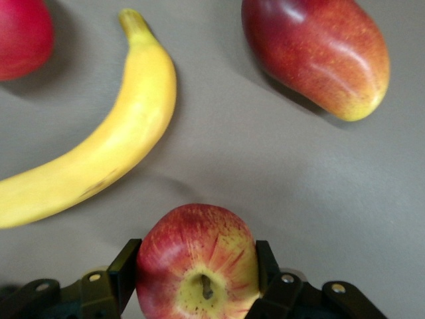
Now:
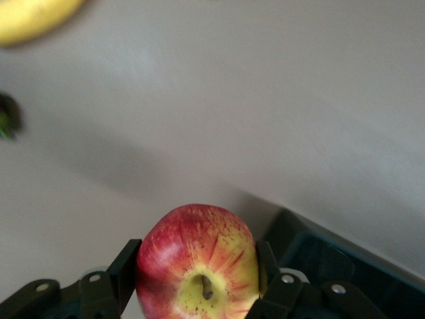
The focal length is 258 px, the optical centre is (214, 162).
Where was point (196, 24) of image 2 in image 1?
[326, 171]
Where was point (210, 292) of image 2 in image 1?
moved
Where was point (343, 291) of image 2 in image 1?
on the gripper
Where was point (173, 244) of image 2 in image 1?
moved
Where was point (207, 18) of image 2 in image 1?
[342, 161]
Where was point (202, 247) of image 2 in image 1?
moved
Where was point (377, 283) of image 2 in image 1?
out of view
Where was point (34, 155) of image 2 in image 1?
out of view
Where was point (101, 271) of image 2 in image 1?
on the gripper
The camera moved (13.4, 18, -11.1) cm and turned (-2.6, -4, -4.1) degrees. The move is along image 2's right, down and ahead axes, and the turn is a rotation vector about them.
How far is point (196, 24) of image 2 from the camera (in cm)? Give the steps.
Match in image 1: (326, 171)
Lens distortion: small
Corrected for the turn = (326, 171) rotated by (2.6, 4, 4.1) degrees = (347, 168)
Parallax in x = 347 - 196 = 151 px
Pixels from centre = 347 - 214 = 133 px
Depth = (focal length × move right - pixels from centre × move ahead) / parallax = (258 × 13.4 - 133 × (-11.1)) / 151 = (3457.2 - (-1476.3)) / 151 = 4933.5 / 151 = 32.7 cm
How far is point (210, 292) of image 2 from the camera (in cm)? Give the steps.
Match in image 1: it moved, so can't triangulate
Depth by eye ≈ 12.8 cm
